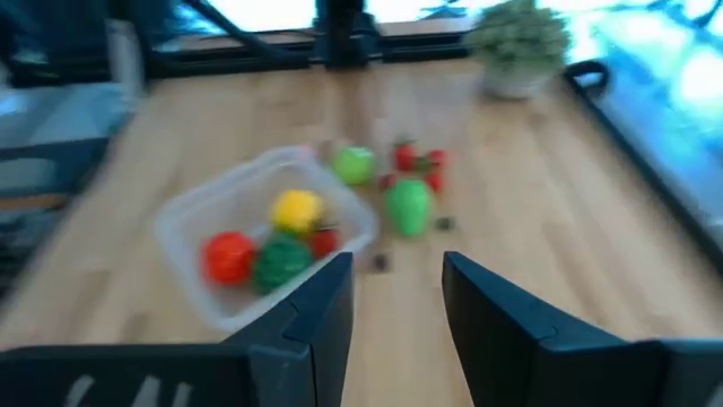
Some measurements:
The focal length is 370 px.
Prompt: Can you work out the 3D position of the red ball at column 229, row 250 relative to the camera? Please use x forward, y left, z up and give the numbers in centimeters.
Response: (35.4, 13.2, -4.3)

